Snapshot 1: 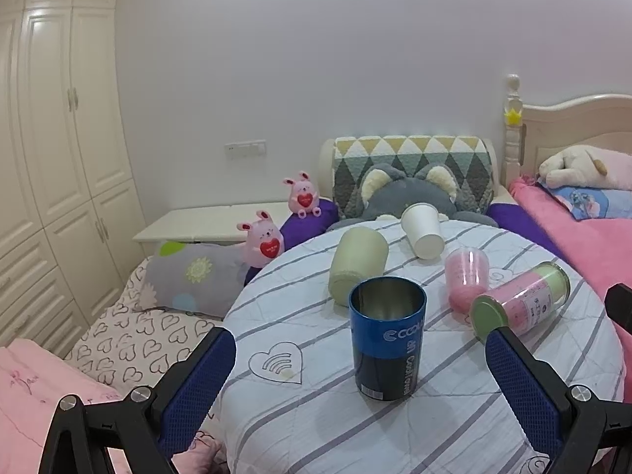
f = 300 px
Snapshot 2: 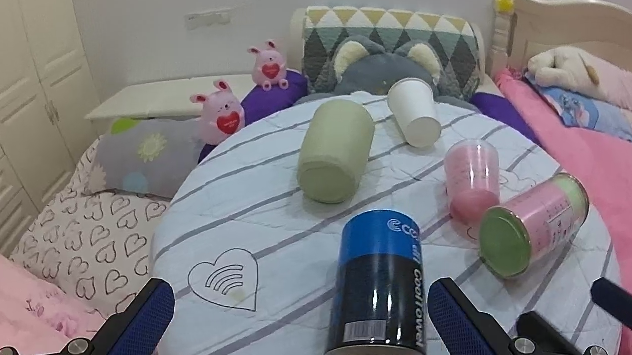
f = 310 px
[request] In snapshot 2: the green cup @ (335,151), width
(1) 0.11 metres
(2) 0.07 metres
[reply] 2
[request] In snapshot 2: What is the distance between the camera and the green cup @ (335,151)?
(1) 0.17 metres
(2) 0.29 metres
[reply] 2
